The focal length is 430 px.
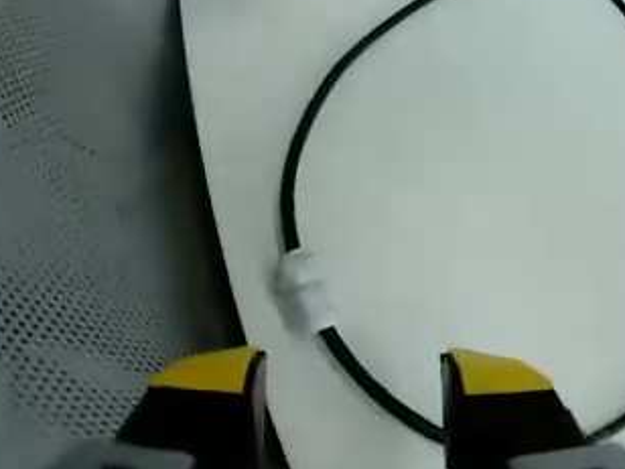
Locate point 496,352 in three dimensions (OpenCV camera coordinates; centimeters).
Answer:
(7.3, 5.0, 16.0)

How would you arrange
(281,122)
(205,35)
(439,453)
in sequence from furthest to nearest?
(205,35)
(281,122)
(439,453)

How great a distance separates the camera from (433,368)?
16.1cm

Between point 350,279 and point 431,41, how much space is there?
0.147 meters

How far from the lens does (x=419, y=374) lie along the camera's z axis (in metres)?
0.161

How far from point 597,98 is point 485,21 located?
3.37 inches

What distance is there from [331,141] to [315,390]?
115mm

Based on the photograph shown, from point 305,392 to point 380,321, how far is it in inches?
1.64

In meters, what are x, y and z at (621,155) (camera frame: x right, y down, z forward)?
(0.166, -0.037, 0.185)

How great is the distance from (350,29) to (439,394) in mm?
202

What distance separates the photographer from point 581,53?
0.213 metres

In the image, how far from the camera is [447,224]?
0.182 m

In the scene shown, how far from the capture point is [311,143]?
0.670 feet

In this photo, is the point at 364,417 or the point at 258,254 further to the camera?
the point at 258,254

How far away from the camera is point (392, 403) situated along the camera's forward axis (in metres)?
0.153

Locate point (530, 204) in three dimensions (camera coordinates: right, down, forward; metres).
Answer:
(0.101, -0.012, 0.181)

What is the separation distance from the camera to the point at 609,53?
0.211 meters

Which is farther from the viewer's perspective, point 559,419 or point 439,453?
point 439,453

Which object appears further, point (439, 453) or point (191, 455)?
point (439, 453)

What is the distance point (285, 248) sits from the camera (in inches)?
7.17

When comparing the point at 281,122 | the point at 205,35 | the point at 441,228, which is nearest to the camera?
the point at 441,228

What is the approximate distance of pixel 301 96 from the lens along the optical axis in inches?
8.49

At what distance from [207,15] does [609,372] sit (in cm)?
30.3
